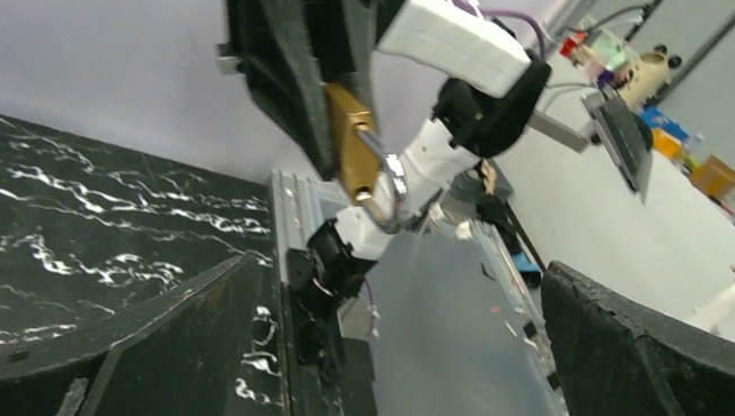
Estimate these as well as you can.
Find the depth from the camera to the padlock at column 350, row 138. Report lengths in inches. It's 8.5 in away.
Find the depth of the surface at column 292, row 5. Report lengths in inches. It's 8.6 in away.
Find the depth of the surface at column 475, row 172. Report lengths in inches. It's 114.3 in away.
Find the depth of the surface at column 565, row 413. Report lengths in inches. It's 4.4 in away.
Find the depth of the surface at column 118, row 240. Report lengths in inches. It's 25.4 in away.
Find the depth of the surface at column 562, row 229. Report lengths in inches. It's 106.2 in away.
